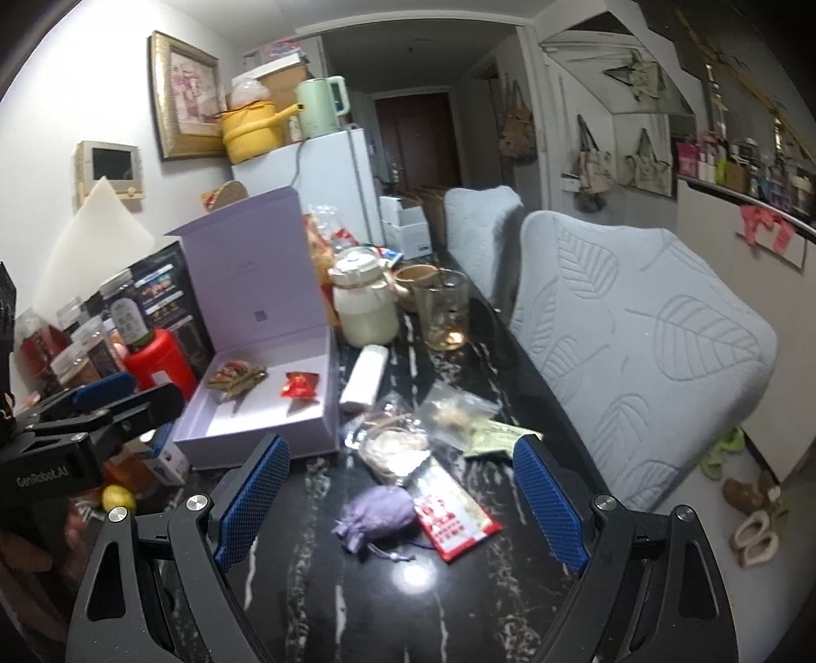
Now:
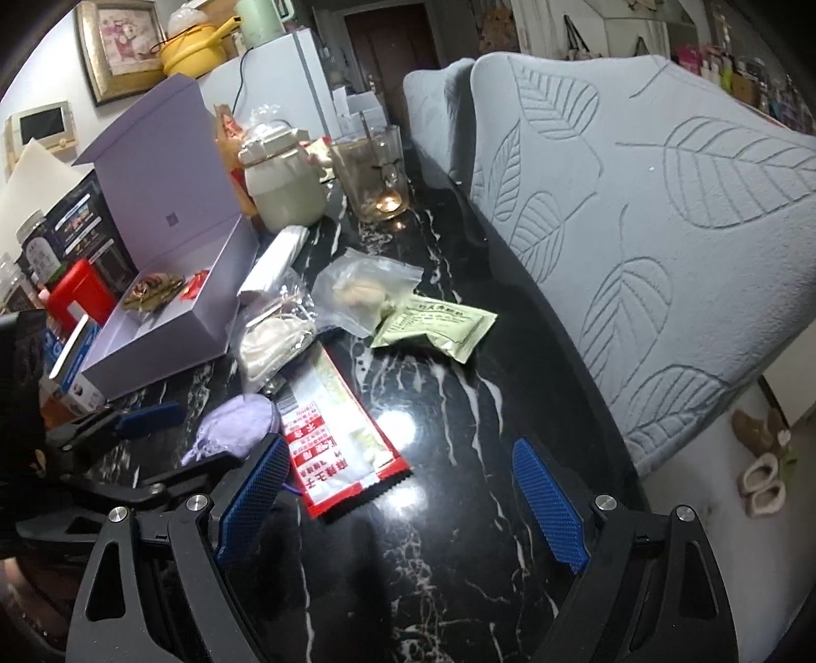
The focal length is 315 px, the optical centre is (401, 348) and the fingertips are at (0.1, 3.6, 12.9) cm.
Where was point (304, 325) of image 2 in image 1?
[418, 439]
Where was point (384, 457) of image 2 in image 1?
[486, 522]
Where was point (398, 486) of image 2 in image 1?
[492, 538]
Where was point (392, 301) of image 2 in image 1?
[474, 424]
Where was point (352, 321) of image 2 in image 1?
[453, 438]
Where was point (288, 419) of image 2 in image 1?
[417, 502]
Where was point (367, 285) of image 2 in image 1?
[461, 414]
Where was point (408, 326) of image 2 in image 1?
[489, 443]
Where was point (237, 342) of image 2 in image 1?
[364, 446]
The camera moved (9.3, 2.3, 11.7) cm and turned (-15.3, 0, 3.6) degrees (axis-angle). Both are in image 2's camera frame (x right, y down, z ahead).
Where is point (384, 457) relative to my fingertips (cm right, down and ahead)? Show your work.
Same point in image 1: (486, 522)
Lens distortion: too large to triangulate
Depth ≈ 16.2 cm
Right of the camera ≈ -0.9 cm
Down from the camera ≈ 5.9 cm
From the fingertips = (right, down, depth) − fingertips = (-0.9, 5.9, 16.2) − (0.1, 3.6, 12.9) = (-1.0, 2.3, 3.3) cm
If I closed now, would that point be between the fingertips? no
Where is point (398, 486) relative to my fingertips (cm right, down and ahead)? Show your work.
Same point in image 1: (492, 538)
Lens distortion: too large to triangulate
Depth ≈ 15.8 cm
Right of the camera ≈ -0.2 cm
Down from the camera ≈ 7.4 cm
From the fingertips = (right, down, depth) − fingertips = (-0.2, 7.4, 15.8) − (0.1, 3.6, 12.9) = (-0.3, 3.8, 2.9) cm
If I closed now, would that point be between the fingertips? no
